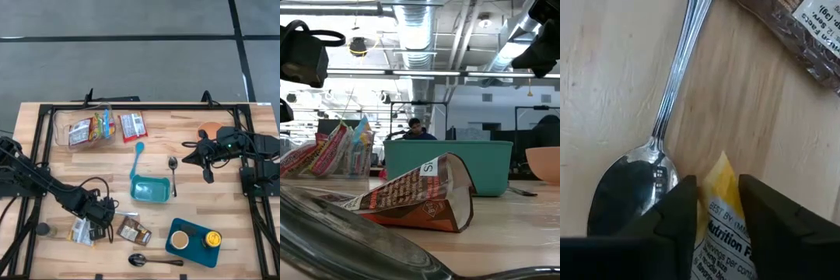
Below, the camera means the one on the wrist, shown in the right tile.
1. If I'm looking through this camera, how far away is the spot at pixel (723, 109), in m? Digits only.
0.122
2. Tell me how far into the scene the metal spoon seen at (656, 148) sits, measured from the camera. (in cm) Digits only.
11.4
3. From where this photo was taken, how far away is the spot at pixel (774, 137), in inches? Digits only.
5.0
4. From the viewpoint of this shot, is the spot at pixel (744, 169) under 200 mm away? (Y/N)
Y.
